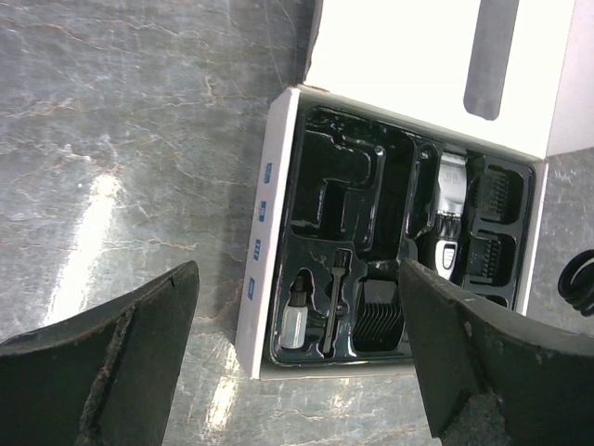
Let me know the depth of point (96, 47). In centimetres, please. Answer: 25.2 centimetres
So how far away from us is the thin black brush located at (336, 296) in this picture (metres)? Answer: 0.282 metres
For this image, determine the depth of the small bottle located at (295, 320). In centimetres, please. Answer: 27.0 centimetres
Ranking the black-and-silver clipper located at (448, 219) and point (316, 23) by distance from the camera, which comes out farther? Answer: The black-and-silver clipper located at (448, 219)
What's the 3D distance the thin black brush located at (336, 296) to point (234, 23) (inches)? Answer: 9.1 inches
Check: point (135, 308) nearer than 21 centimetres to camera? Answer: Yes
